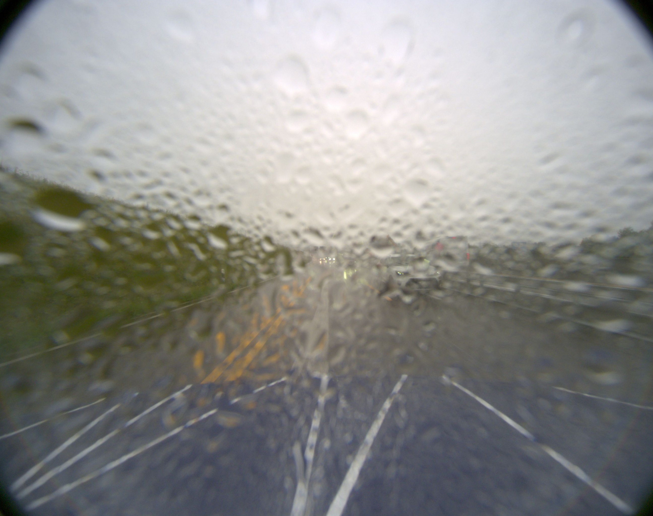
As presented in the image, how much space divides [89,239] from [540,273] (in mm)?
25493

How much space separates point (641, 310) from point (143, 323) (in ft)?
44.2

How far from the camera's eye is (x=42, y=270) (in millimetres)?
8215

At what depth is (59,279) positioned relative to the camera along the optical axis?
8330 mm

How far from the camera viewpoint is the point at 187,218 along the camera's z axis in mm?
28784

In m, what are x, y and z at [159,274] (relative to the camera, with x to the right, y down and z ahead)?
(-9.16, 0.77, 12.50)

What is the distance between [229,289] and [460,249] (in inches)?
622

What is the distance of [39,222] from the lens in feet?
33.7

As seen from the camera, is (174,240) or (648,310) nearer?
(648,310)

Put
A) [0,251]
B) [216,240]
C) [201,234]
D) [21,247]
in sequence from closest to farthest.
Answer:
[0,251]
[21,247]
[201,234]
[216,240]

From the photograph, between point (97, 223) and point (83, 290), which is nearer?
point (83, 290)

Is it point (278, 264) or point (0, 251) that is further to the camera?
point (278, 264)

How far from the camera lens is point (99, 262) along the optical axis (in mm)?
10516

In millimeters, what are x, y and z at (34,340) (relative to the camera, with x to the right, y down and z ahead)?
(-6040, 1638, 4717)

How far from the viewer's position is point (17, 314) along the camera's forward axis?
256 inches

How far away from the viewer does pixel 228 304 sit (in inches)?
335

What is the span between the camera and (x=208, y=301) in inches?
414

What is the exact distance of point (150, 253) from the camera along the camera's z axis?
556 inches

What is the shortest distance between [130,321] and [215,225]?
32600 mm

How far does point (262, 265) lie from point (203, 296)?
2048 cm

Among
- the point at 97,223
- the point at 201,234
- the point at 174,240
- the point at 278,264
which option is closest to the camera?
the point at 97,223

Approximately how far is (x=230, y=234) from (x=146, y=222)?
795 inches

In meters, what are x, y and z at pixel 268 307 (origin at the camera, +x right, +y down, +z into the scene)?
(-2.05, 1.62, 7.99)
